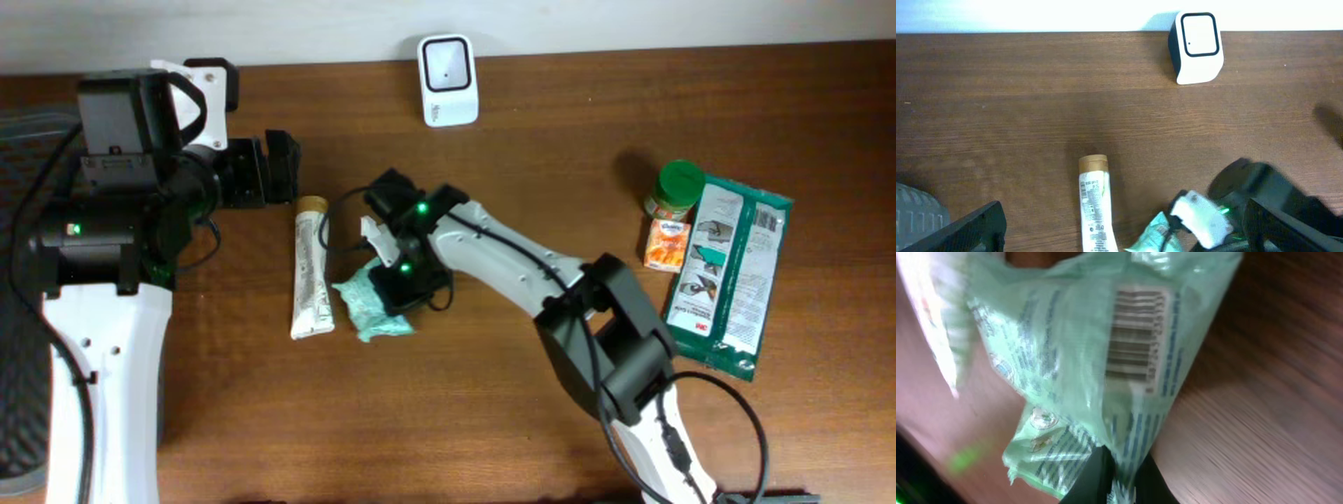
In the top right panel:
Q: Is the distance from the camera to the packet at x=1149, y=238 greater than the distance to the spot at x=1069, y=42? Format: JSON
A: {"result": false}
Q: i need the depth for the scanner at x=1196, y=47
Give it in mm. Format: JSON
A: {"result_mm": 455}
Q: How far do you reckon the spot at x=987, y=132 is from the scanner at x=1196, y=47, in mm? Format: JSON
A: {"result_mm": 412}
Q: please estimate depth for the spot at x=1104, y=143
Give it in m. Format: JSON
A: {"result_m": 0.444}
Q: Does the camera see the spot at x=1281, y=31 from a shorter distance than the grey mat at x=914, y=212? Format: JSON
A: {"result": false}
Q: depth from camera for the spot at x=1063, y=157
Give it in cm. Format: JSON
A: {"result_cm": 42.8}
